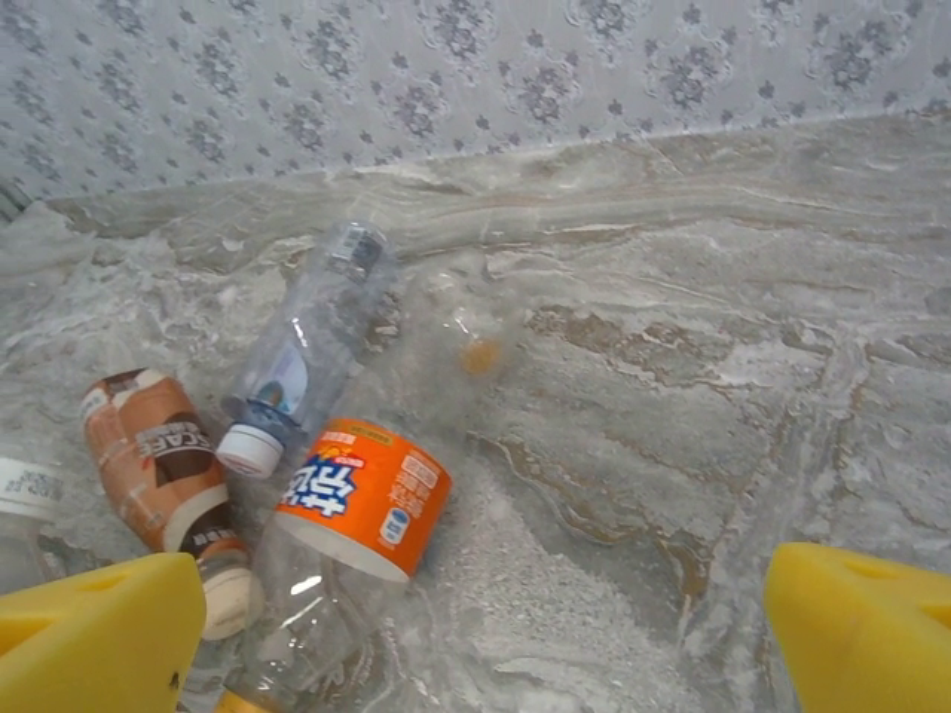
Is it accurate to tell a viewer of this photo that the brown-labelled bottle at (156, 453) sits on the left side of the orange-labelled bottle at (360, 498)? yes
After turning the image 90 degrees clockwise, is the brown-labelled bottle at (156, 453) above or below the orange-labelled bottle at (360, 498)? above
